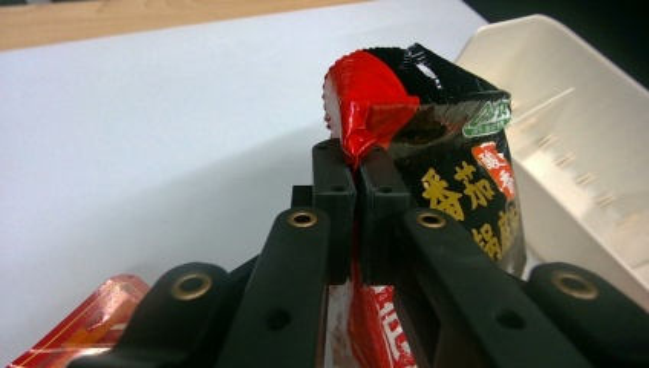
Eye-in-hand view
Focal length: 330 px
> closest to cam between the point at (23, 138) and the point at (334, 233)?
point at (334, 233)
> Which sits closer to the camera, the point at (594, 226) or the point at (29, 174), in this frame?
point at (29, 174)
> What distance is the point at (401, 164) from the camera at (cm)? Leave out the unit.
12.9
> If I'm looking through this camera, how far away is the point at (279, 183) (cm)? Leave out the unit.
23.0
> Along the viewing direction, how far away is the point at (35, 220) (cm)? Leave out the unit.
17.1
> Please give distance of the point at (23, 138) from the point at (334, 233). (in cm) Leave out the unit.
21.1
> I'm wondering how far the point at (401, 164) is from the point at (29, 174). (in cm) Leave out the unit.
20.1
